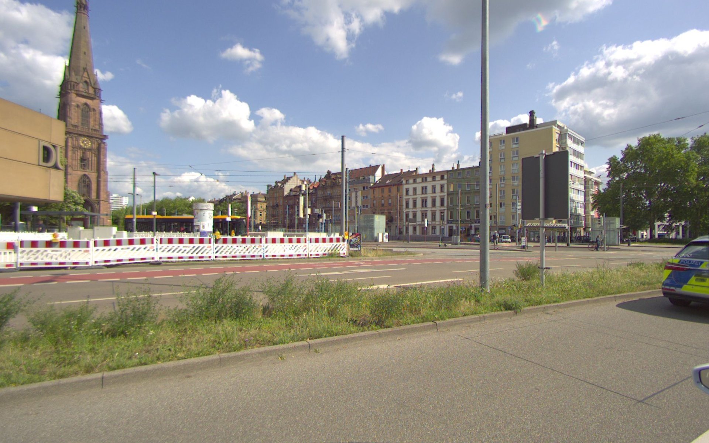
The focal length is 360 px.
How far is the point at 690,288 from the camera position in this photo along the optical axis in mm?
6425

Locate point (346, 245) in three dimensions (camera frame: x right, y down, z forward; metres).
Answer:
(-0.58, 1.09, 19.22)

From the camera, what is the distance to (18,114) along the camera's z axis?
1919cm

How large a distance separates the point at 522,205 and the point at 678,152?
76.0 m

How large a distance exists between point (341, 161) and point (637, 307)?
17774 mm

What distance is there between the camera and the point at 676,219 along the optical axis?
75265 mm

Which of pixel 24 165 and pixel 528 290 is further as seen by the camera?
pixel 24 165

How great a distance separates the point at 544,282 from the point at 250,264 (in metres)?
10.1

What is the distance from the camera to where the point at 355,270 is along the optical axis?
1285cm

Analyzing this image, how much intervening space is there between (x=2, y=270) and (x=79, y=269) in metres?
2.65

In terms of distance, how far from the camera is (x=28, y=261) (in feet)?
42.4

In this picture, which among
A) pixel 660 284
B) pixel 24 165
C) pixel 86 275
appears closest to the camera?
pixel 660 284

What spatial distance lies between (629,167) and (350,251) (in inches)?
3187

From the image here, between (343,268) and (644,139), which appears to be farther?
(644,139)

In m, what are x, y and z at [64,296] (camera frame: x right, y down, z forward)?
(-6.24, 1.48, 7.75)

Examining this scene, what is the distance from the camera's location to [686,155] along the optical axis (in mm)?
61556

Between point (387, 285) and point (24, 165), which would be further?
point (24, 165)

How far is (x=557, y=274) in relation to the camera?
1081cm

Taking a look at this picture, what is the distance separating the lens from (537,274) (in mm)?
8952

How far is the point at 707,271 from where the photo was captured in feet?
20.9

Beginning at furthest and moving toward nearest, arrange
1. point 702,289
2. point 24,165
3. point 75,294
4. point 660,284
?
point 24,165 > point 75,294 > point 660,284 > point 702,289

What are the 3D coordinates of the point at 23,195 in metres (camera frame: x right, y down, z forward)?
(-17.91, -1.48, 19.53)

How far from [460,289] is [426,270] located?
525 cm
